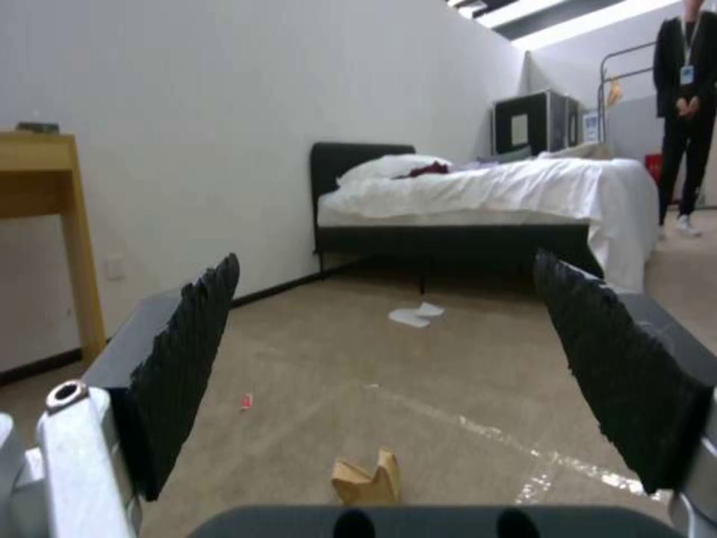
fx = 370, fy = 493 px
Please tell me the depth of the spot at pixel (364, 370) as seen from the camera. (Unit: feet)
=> 4.7
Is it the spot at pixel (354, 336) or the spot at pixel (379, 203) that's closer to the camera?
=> spot at pixel (354, 336)
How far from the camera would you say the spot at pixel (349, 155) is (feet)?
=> 10.3
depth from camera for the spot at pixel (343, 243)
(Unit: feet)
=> 9.0
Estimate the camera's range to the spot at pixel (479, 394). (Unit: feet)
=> 3.9
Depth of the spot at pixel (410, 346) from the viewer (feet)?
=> 5.2
